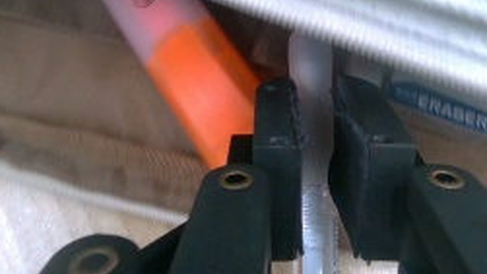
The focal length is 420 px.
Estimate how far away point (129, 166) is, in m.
0.13
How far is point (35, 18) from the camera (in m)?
0.14
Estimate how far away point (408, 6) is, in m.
0.07
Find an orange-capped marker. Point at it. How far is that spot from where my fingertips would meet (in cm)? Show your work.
Where the fingertips would meet: at (310, 111), depth ≈ 11.2 cm
Orange-capped marker: at (204, 78), depth ≈ 11.3 cm
Forward = object depth − fingertip depth = 11.3 − 11.2 = 0.1 cm
Right of the fingertips ≈ -2.8 cm
Down from the fingertips ≈ -0.9 cm
Straight-line distance = √(forward² + right² + down²) = √(0.1² + (-2.8)² + (-0.9)²) = 2.9 cm
